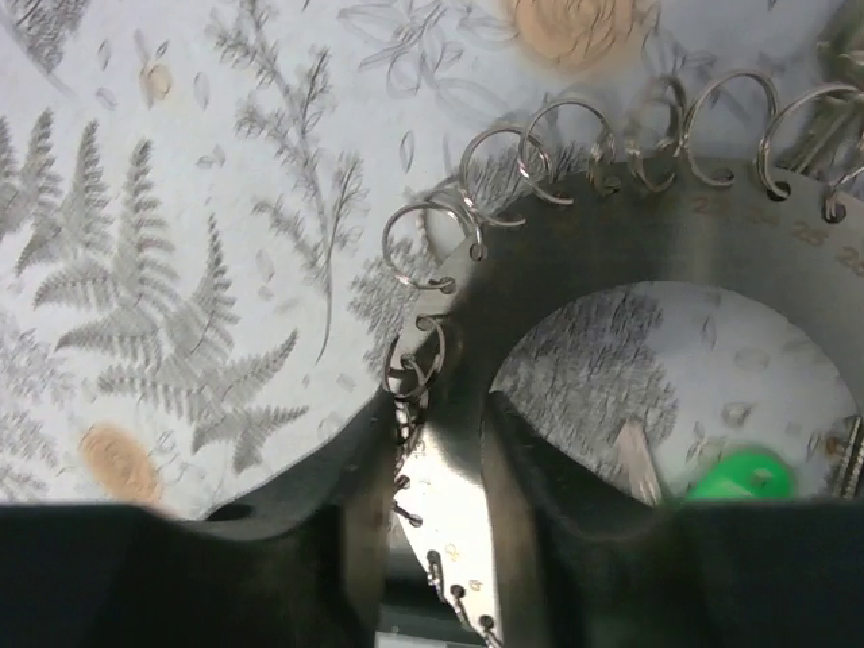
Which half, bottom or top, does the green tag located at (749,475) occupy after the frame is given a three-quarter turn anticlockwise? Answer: Bottom
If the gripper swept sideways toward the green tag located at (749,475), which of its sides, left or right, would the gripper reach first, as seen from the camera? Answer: Left
